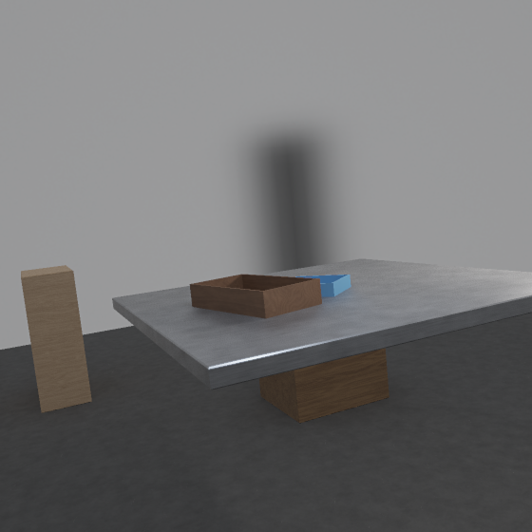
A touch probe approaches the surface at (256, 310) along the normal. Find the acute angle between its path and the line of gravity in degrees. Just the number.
90
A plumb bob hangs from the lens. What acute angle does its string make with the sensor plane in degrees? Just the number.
6
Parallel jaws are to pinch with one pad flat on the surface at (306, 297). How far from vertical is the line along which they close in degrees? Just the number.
90
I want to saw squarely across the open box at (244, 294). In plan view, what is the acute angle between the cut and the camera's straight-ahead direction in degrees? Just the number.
52
